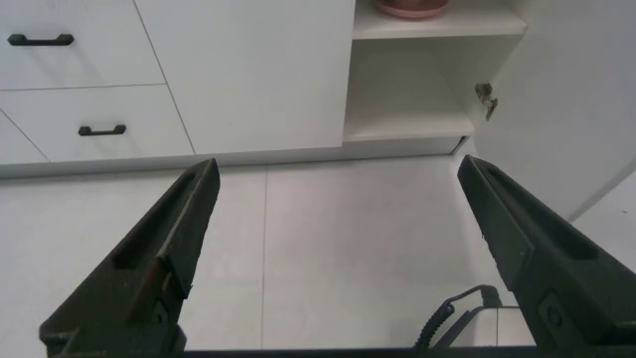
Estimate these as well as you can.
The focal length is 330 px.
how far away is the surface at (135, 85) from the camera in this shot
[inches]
Estimated at 25.6 in.
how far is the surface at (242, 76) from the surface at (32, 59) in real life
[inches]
I get 15.0 in.
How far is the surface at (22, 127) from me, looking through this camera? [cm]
Around 71.4 cm.
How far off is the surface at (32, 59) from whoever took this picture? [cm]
59.3 cm from the camera.
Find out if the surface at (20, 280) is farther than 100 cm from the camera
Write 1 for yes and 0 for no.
0
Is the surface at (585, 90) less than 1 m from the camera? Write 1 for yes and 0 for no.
1
